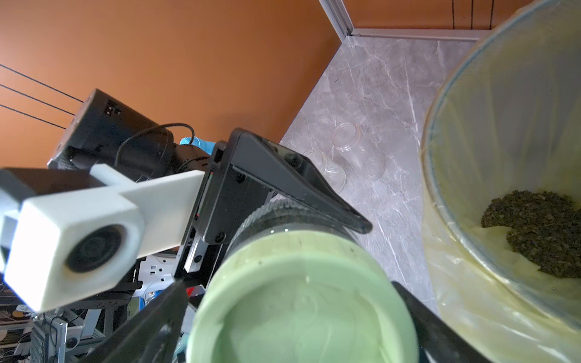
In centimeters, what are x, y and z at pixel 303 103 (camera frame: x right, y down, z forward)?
(7.6, -27.1, 80.4)

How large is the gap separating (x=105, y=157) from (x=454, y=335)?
20.6cm

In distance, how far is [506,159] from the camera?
0.912 feet

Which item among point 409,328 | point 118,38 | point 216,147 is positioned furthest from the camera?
point 118,38

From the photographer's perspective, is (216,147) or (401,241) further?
(401,241)

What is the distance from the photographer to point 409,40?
551 millimetres

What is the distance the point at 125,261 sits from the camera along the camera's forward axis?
0.088m

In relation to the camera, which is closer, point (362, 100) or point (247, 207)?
point (247, 207)

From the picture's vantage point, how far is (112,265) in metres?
0.084

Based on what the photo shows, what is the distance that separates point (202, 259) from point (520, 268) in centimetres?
22.9

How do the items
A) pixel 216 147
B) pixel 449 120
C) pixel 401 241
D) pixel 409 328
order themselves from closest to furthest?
1. pixel 409 328
2. pixel 216 147
3. pixel 449 120
4. pixel 401 241

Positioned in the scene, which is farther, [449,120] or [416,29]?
[416,29]

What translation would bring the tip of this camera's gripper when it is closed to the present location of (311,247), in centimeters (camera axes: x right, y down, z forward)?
(0.8, -3.0, -3.3)

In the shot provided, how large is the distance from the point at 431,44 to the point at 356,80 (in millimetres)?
190

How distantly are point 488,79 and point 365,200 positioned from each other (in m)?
0.323

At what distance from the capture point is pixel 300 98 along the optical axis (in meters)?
0.782

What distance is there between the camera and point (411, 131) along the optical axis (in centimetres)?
47.5

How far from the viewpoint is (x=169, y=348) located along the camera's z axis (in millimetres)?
84

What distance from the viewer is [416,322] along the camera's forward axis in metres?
0.073

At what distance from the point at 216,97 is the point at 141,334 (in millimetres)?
638

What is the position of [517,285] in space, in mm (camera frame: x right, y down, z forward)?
(154, 67, 134)

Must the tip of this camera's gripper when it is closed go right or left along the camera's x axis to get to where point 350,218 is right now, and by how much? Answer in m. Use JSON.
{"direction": "right", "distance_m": 0.033}

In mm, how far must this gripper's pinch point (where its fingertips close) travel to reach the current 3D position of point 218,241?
57

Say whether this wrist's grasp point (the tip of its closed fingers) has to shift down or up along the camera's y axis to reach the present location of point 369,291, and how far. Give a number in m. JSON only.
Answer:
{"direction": "up", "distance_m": 0.018}

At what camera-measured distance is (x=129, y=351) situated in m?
0.064

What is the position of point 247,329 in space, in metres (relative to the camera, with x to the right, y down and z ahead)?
(-0.013, 0.048, 0.069)

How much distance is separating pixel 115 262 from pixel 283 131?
2.483 ft
